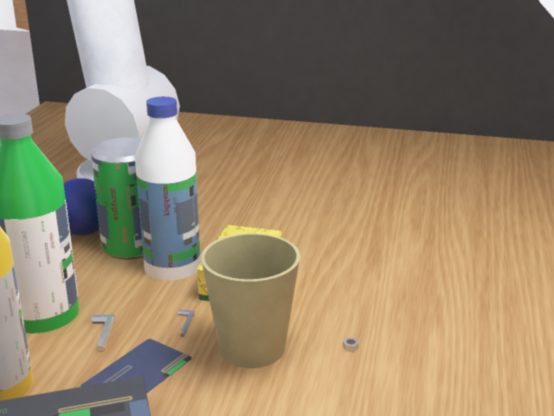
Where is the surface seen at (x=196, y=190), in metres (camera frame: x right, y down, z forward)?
(-0.084, -0.018, 0.823)

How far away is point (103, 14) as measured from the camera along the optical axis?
0.92 m

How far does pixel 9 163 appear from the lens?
694 mm

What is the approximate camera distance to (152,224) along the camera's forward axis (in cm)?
81.5

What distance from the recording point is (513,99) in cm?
119.8

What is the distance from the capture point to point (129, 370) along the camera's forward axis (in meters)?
0.70

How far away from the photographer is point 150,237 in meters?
0.82

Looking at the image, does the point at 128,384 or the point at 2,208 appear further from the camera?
the point at 2,208

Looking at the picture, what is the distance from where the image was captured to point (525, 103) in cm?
119.7

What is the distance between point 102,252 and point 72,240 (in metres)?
0.05

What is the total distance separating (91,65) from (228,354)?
1.389 feet

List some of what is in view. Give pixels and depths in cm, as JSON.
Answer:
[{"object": "card", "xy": [143, 363], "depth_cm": 70.8}, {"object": "nut", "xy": [351, 344], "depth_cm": 72.1}, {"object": "can", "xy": [118, 198], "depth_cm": 84.4}]

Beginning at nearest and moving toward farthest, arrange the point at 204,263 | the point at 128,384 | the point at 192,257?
1. the point at 128,384
2. the point at 204,263
3. the point at 192,257

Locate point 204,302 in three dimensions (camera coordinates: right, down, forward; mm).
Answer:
(-73, 95, 801)

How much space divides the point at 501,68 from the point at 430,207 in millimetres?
316

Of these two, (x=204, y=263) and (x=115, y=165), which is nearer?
(x=204, y=263)

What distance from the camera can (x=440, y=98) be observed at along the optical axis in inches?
48.20

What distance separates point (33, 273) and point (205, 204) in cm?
31.6
